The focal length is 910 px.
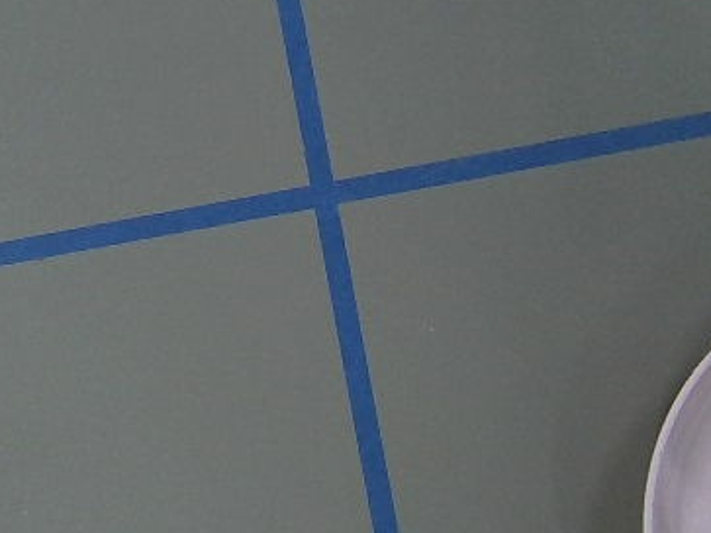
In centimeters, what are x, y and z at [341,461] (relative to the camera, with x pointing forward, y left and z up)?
(36.9, 0.6, -8.0)

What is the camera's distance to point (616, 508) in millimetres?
371

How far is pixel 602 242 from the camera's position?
385 millimetres

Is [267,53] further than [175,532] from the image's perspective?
Yes

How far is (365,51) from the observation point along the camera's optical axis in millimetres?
392

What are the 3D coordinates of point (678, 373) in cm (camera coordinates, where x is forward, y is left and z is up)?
(37.9, -13.2, -4.4)

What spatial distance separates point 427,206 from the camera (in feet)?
1.26

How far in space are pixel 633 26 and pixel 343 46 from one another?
122 mm

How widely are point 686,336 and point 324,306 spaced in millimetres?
149

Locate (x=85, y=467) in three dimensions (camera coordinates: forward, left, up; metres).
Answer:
(0.364, 0.111, -0.083)

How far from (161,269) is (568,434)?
0.18 meters

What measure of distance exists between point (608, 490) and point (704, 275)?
0.318ft

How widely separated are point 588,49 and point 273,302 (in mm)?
170

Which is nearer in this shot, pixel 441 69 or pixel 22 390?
pixel 22 390

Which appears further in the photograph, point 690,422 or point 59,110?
point 59,110

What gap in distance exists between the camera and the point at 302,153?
38.5 cm

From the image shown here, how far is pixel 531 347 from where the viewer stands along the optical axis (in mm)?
378

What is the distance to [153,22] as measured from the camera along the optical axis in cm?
39.0

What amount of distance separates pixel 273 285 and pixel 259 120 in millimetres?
70

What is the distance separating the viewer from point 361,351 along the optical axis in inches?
14.79

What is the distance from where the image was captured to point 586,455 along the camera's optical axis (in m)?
0.37
